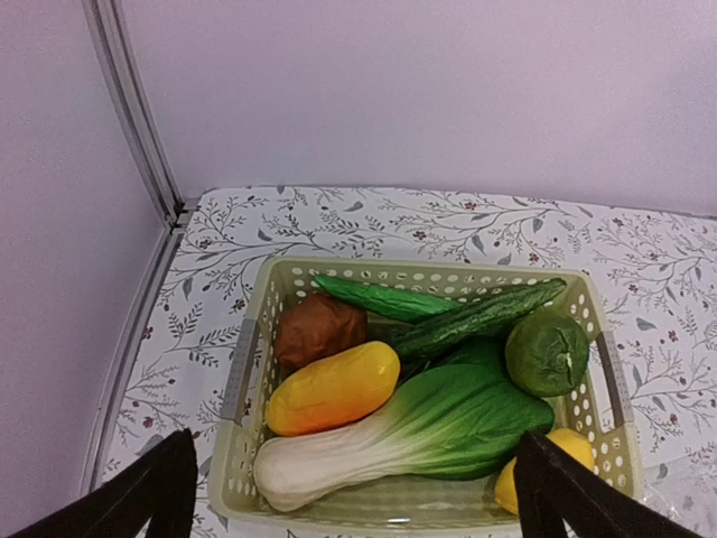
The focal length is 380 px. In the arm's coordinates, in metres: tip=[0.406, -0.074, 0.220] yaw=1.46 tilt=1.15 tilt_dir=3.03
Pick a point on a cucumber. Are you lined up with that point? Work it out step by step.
Cucumber: at (401, 305)
Spot straight below the gripper: (353, 508)
Gap right in the image: about 0.039 m
Gap up in the image: about 0.158 m
Image right, in the arm's axes = (cos(yaw), sin(yaw)) = (cos(1.46), sin(1.46)) = (0.111, 0.994)
Image up, in the arm's axes = (-sin(yaw), cos(yaw)) = (-0.994, 0.111)
Move = gap right * image right + gap up * image up = 0.039 * (0.111, 0.994) + 0.158 * (-0.994, 0.111) = (-0.153, 0.056) m
New position = tip + move = (0.406, -0.074) + (-0.153, 0.056) = (0.253, -0.018) m
Distance to move = sqrt((-0.153)^2 + 0.056^2) = 0.163 m
Lined up (within 0.02 m)? 0.163 >= 0.02, so no
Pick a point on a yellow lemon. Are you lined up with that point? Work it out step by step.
Yellow lemon: at (504, 492)
Spot straight below the gripper: (353, 508)
Gap right in the image: about 0.110 m
Gap up in the image: about 0.001 m
Image right, in the arm's axes = (cos(yaw), sin(yaw)) = (cos(1.46), sin(1.46)) = (0.111, 0.994)
Image up, in the arm's axes = (-sin(yaw), cos(yaw)) = (-0.994, 0.111)
Move = gap right * image right + gap up * image up = 0.110 * (0.111, 0.994) + 0.001 * (-0.994, 0.111) = (0.011, 0.109) m
New position = tip + move = (0.406, -0.074) + (0.011, 0.109) = (0.417, 0.035) m
Distance to move = sqrt(0.011^2 + 0.109^2) = 0.110 m
Lined up (within 0.02 m)? 0.110 >= 0.02, so no
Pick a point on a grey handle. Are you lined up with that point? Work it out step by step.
Grey handle: at (618, 392)
Spot straight below the gripper: (353, 508)
Gap right in the image: about 0.198 m
Gap up in the image: about 0.054 m
Image right, in the arm's axes = (cos(yaw), sin(yaw)) = (cos(1.46), sin(1.46)) = (0.111, 0.994)
Image up, in the arm's axes = (-sin(yaw), cos(yaw)) = (-0.994, 0.111)
Move = gap right * image right + gap up * image up = 0.198 * (0.111, 0.994) + 0.054 * (-0.994, 0.111) = (-0.032, 0.203) m
New position = tip + move = (0.406, -0.074) + (-0.032, 0.203) = (0.374, 0.129) m
Distance to move = sqrt((-0.032)^2 + 0.203^2) = 0.206 m
Lined up (within 0.02 m)? 0.206 >= 0.02, so no
